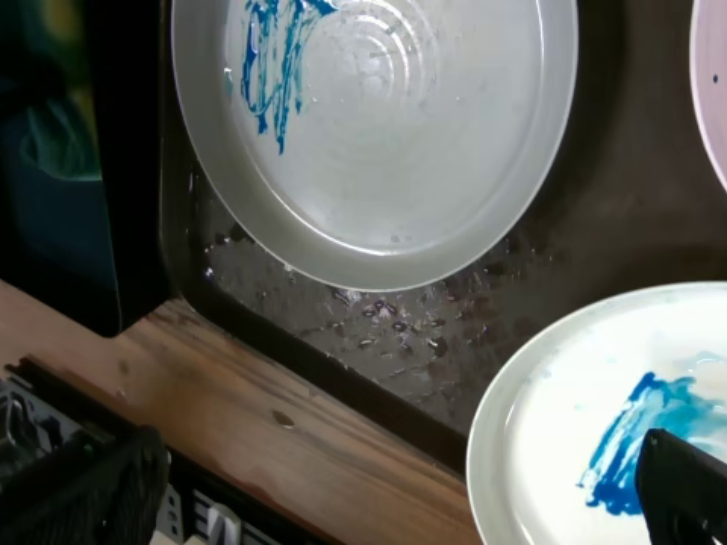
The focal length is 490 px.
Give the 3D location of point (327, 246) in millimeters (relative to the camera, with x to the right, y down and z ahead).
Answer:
(-17, -13, 250)

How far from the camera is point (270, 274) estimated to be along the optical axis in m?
0.284

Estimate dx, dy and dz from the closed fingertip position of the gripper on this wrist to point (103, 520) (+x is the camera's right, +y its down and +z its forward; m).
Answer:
(-0.048, 0.005, -0.014)

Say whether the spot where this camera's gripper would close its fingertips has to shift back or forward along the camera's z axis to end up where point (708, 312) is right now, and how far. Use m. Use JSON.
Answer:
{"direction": "forward", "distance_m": 0.068}

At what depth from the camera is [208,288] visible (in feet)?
1.035

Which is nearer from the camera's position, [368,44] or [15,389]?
[368,44]

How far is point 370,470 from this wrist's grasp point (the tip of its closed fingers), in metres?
0.222

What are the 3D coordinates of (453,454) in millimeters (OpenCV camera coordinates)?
(47, 95, 253)

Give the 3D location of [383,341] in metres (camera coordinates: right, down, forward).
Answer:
(0.011, 0.036, 0.257)

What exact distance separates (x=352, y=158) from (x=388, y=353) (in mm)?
101

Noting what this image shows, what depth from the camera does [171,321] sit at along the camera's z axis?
0.357 meters

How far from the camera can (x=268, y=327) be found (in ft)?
0.979

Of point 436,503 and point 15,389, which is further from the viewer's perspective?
point 15,389

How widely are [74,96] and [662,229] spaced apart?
0.305 meters

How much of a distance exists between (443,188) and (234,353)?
7.58 inches

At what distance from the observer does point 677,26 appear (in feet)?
0.494

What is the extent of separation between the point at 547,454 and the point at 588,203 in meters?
0.110

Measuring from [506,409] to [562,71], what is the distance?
0.136 m

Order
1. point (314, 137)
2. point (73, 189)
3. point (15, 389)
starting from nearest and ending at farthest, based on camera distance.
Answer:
point (314, 137), point (73, 189), point (15, 389)

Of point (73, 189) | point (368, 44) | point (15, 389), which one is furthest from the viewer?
point (15, 389)

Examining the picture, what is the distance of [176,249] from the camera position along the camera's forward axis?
1.017ft

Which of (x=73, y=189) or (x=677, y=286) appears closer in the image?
(x=677, y=286)

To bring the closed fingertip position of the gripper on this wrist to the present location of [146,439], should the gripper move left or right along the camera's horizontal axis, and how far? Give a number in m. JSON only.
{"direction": "left", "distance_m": 0.046}

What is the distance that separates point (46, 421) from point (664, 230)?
50.5 cm

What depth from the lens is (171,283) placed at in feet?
1.050

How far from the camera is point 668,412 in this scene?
183mm

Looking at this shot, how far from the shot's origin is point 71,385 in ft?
1.549
